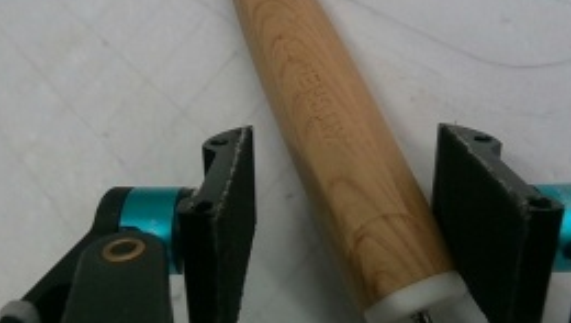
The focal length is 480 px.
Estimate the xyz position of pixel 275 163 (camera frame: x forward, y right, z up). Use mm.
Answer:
(124, -2, 0)

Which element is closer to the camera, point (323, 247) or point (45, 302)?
point (45, 302)

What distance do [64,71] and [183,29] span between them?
0.154 ft

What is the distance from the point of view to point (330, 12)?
134 mm

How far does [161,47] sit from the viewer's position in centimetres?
15.3

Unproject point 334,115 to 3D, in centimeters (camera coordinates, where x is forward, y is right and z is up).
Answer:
(9.9, 1.0, 1.0)

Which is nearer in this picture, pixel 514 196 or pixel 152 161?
pixel 514 196

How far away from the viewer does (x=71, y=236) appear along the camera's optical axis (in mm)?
139

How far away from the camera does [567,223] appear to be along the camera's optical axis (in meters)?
0.071

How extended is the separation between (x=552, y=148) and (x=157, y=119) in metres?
0.105

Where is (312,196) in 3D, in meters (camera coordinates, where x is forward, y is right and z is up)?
(0.096, 0.006, -0.007)

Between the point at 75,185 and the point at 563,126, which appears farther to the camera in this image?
the point at 75,185

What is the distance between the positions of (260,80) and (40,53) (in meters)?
0.092

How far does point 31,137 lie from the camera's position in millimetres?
160

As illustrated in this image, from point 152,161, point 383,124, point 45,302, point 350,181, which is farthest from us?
point 152,161

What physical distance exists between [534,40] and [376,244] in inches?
2.53

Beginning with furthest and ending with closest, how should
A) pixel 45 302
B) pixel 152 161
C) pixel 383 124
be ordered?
pixel 152 161 → pixel 383 124 → pixel 45 302

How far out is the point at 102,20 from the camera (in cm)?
16.8

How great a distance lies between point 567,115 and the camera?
102 mm

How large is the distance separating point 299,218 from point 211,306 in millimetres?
49

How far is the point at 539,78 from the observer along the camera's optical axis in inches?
4.21

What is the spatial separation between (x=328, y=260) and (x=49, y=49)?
13.0cm

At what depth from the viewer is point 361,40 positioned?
127 mm
